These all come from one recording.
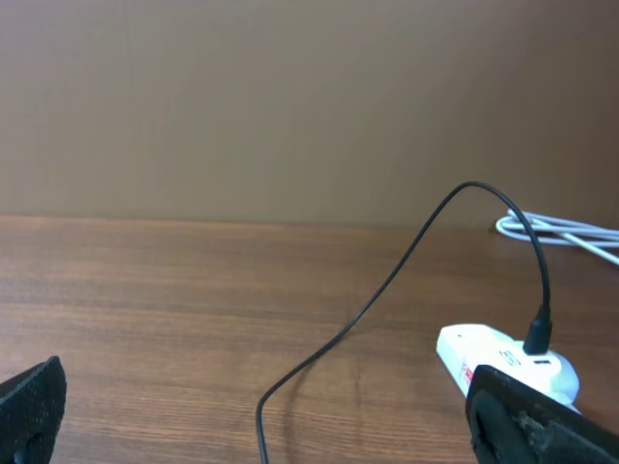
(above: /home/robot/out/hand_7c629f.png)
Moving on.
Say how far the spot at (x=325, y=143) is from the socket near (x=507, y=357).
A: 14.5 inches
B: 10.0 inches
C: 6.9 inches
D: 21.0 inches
A
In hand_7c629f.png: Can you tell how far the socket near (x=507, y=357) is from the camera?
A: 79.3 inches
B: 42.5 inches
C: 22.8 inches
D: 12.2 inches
D
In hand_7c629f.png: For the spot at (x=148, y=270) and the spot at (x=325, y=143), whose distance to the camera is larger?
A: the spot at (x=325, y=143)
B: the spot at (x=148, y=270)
A
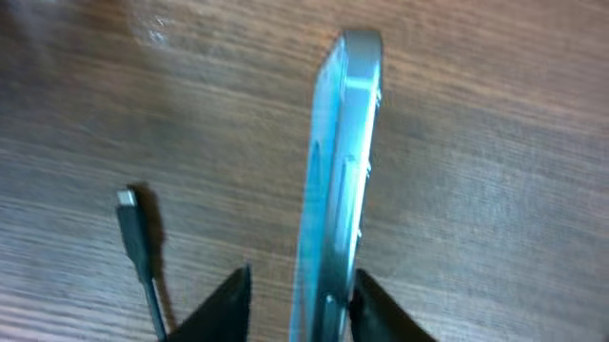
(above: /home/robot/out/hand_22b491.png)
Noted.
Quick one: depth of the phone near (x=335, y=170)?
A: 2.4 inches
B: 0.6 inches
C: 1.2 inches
A
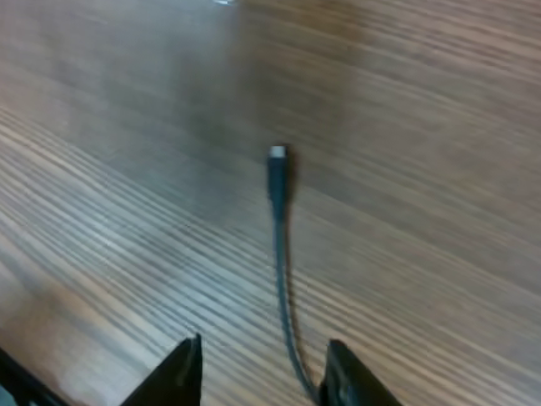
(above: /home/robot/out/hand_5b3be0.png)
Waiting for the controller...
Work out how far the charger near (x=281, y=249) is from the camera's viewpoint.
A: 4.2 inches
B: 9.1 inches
B
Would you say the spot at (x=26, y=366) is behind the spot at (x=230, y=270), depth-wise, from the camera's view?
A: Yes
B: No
A
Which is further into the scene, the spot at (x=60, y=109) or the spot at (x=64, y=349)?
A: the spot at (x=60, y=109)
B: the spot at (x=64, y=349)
B
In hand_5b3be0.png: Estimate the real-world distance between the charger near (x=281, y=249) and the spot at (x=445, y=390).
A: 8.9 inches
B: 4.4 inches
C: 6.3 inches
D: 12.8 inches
B
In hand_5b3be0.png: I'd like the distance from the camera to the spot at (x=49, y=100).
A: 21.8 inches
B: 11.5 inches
B
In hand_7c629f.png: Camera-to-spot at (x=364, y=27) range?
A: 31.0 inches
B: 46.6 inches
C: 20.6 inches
C
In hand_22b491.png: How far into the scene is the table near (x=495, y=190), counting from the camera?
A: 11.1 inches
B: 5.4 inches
B
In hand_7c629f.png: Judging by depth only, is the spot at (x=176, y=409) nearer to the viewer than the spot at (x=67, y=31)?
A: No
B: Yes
B
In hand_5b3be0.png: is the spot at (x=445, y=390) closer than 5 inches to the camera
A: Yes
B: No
B
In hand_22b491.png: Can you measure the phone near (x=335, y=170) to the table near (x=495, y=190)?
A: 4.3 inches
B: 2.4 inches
A
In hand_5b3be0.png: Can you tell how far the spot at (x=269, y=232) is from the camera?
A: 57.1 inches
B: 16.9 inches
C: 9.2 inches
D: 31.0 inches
C
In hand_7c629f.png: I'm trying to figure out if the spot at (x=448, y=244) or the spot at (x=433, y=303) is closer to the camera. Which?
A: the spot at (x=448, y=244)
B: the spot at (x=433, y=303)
B
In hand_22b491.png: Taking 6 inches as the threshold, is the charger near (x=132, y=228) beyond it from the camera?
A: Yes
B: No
B
